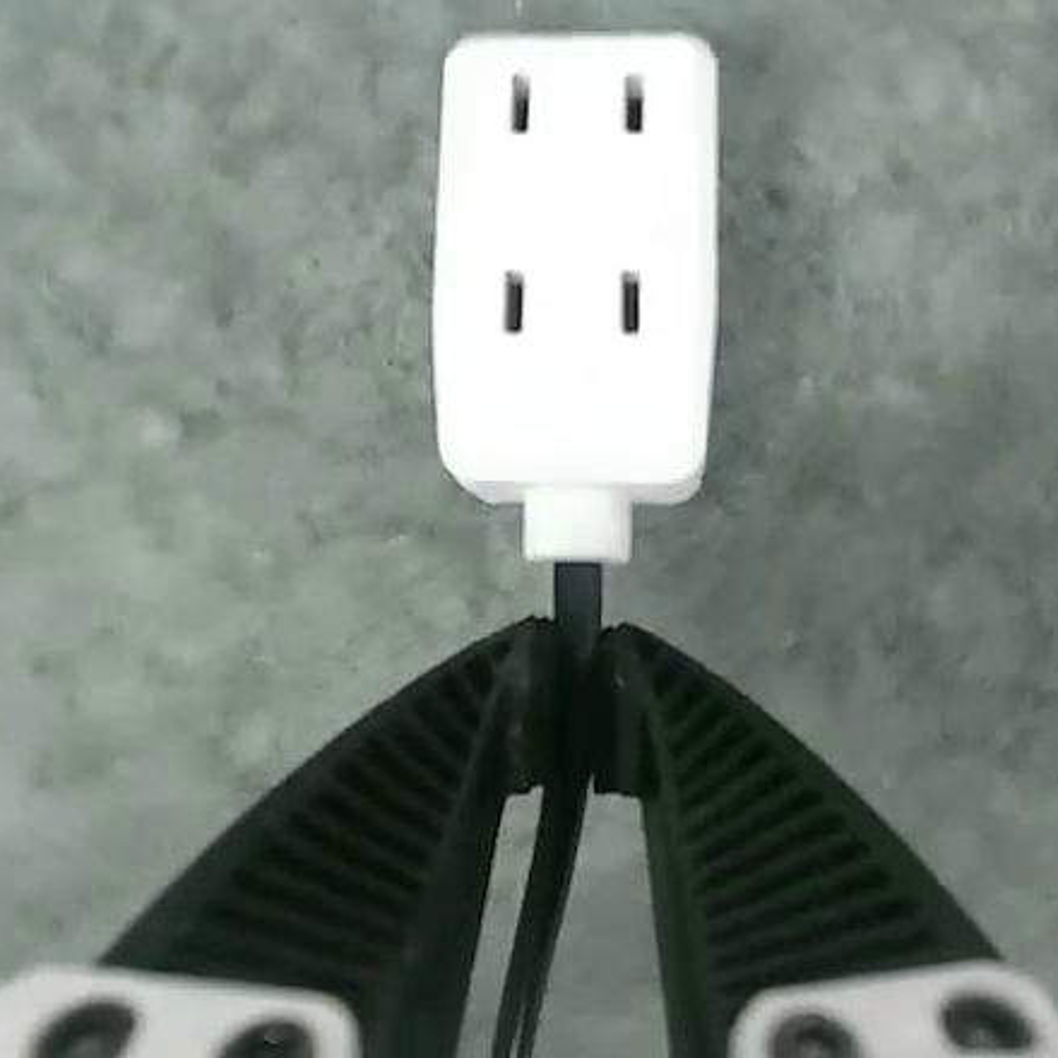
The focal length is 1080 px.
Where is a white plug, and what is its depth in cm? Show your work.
Location: (573, 263)
Edges: (570, 558), (578, 36)
Span in pixels = sqrt((578 - 570)^2 + (558 - 36)^2) = 522 px
Physical span ≈ 5.4 cm
Depth = focal length * physical span / span in pixels = 1080 * 5.4 / 522 = 11.2 cm
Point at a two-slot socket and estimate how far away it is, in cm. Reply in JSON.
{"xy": [520, 82], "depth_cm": 11.3}
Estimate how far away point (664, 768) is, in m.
0.102
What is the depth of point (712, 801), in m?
0.098
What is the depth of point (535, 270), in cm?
11.1
